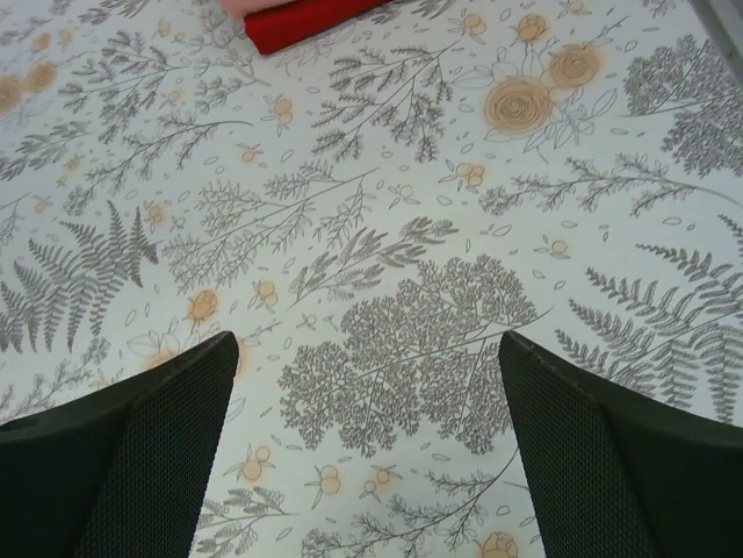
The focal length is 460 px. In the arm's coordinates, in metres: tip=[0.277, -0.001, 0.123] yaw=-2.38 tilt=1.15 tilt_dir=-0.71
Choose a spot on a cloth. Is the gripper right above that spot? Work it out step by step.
Cloth: at (276, 28)
Going straight down, the gripper lands at: (417, 369)
Offset right in the image ≈ -0.088 m
Offset up in the image ≈ 0.232 m
Image right, in the arm's axes = (cos(yaw), sin(yaw)) = (cos(-2.38), sin(-2.38)) = (-0.724, -0.690)
Image up, in the arm's axes = (-sin(yaw), cos(yaw)) = (0.690, -0.724)
Move = offset right × image right + offset up × image up = -0.088 × (-0.724, -0.690) + 0.232 × (0.690, -0.724) = (0.224, -0.107) m
New position = tip + move = (0.277, -0.001) + (0.224, -0.107) = (0.501, -0.108) m
Length of the move = √(0.224² + (-0.107)²) = 0.248 m
Lined up (within 0.02 m)? 0.248 ≥ 0.02, so no
